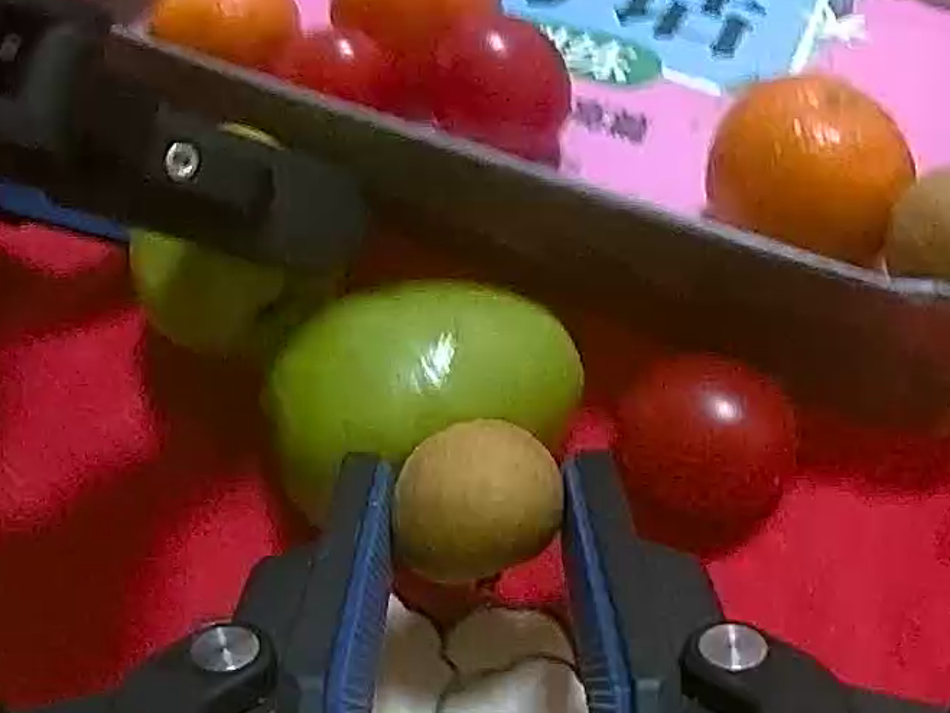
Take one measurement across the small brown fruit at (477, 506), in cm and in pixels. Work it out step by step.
Real size ≈ 2.3 cm
Opposite edges: (477, 420), (477, 585)
Size in pixels = 585 - 420 = 165 px
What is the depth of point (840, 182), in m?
0.147
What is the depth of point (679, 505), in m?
0.140
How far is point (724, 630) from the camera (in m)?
0.079
